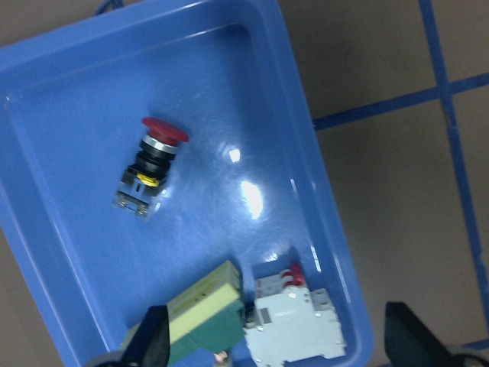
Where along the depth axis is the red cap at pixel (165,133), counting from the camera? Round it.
Measured from the camera, the red cap at pixel (165,133) is 26 centimetres away.
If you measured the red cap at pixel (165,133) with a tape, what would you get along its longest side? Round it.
The length of the red cap at pixel (165,133) is about 3 centimetres.
